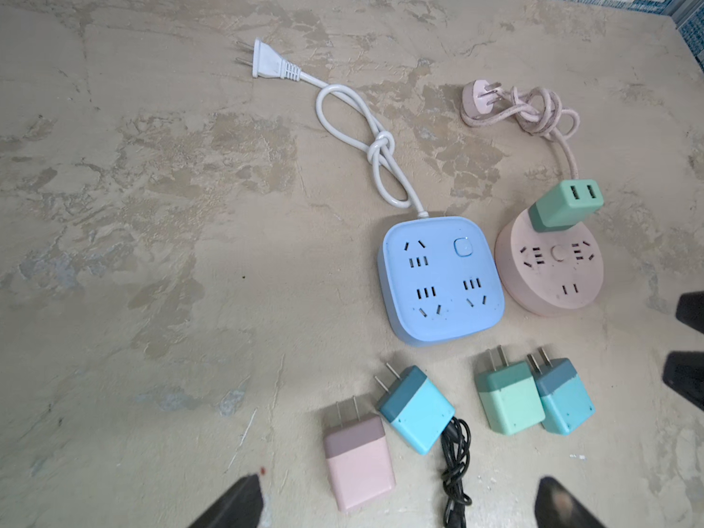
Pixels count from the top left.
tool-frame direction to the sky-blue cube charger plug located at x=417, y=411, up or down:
Down.
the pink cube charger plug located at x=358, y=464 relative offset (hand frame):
Left 1.0 inches / down 4.3 inches / forward 3.0 inches.
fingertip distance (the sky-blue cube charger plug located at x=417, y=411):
5.6 inches.
